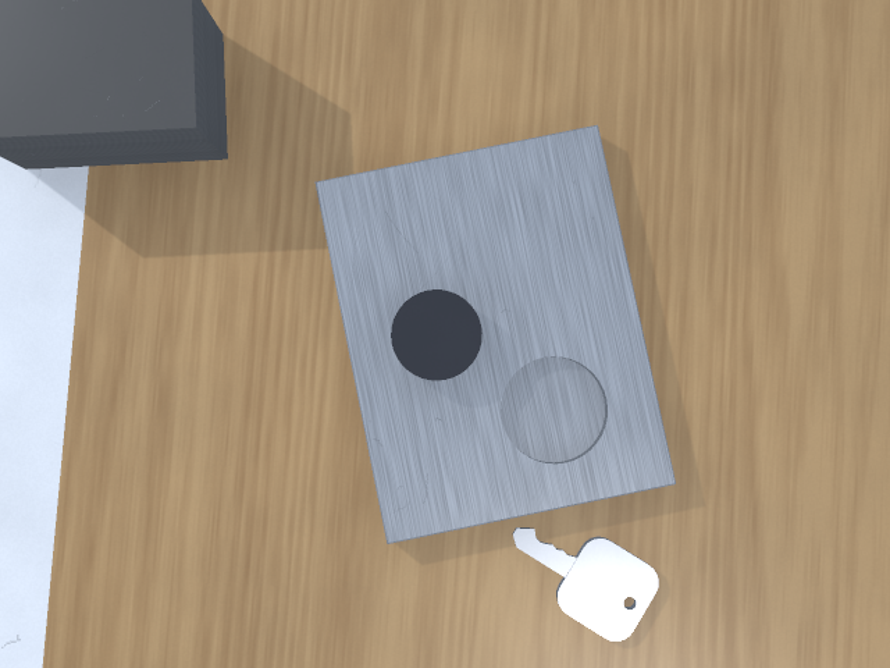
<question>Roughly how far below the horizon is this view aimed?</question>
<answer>About 87°.</answer>
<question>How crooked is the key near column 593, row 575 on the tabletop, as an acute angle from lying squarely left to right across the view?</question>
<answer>About 32°.</answer>
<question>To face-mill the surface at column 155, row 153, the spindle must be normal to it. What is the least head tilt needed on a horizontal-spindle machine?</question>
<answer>About 0°.</answer>
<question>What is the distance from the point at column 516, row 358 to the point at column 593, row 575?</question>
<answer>About 7.2 cm.</answer>
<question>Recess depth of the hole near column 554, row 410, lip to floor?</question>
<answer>About 0.4 cm.</answer>
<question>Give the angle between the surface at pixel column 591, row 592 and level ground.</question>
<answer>About 0°.</answer>
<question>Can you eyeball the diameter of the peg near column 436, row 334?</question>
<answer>About 2.7 cm.</answer>
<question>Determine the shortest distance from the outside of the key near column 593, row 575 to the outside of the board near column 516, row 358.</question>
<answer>About 0.4 cm.</answer>
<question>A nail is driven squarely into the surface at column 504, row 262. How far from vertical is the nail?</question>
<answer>About 0°.</answer>
